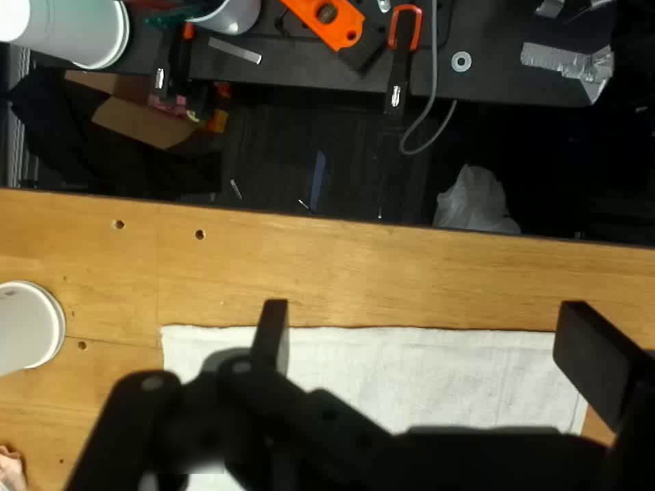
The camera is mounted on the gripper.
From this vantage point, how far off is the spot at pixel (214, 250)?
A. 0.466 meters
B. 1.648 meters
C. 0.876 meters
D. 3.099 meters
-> A
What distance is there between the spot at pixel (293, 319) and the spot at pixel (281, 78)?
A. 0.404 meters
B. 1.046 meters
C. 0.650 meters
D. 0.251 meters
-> D
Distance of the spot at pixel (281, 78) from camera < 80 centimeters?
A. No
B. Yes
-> B
